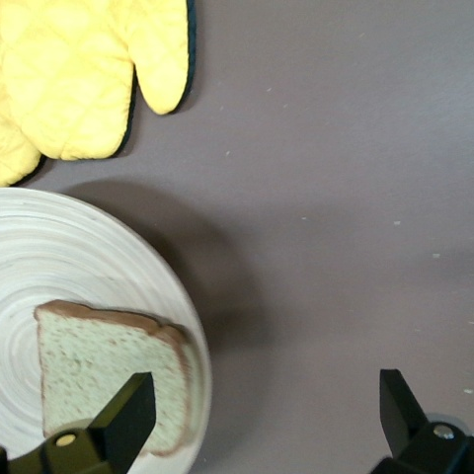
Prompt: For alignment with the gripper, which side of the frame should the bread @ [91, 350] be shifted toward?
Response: right

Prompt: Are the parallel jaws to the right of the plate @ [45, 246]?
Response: Yep.

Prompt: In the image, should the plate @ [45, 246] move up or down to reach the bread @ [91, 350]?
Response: down

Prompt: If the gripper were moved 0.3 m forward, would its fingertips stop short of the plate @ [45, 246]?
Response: Nope.

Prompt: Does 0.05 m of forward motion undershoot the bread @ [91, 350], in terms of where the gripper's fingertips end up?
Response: Yep.

